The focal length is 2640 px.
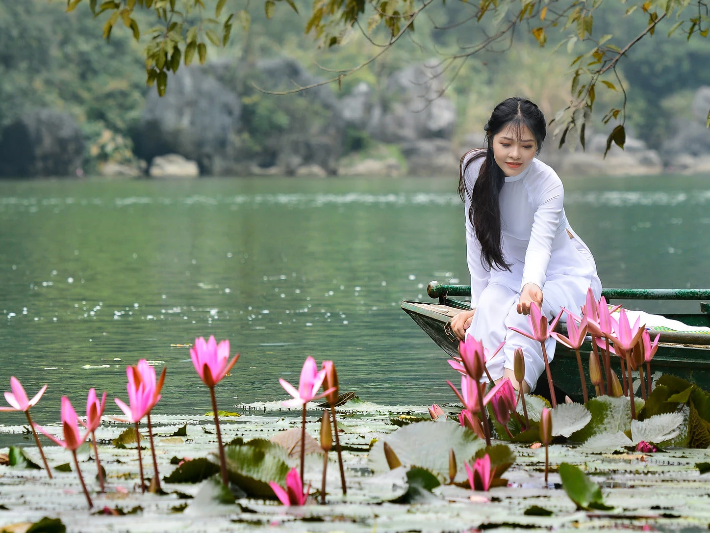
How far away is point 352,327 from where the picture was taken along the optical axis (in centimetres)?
2209

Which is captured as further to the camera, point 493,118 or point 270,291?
point 270,291

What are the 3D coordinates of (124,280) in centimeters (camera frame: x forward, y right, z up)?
(3093, -270, -17)

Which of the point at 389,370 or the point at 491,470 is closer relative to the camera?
the point at 491,470

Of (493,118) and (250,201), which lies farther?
(250,201)

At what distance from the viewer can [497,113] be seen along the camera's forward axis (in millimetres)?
12102

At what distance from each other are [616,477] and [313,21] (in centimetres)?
628

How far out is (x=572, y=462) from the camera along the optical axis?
9925 millimetres

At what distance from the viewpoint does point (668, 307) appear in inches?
1111

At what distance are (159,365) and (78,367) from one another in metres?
0.61

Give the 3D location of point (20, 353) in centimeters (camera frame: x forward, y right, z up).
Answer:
(1852, -234, -61)

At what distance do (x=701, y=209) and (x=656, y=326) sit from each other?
5808cm

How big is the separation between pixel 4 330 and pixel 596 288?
920 centimetres

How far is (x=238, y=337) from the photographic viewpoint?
20.8 m

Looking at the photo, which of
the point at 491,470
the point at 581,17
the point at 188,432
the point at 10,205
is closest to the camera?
the point at 491,470

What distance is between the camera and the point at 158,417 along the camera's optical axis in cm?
1262

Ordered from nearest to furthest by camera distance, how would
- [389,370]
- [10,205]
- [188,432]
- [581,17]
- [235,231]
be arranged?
[188,432], [581,17], [389,370], [235,231], [10,205]

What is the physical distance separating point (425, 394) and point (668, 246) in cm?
2862

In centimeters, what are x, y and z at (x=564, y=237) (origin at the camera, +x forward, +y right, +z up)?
(1301, 103, 14)

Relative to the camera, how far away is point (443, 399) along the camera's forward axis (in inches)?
582

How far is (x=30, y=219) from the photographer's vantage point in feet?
186

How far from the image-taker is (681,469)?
965 centimetres

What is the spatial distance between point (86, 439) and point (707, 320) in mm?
6114
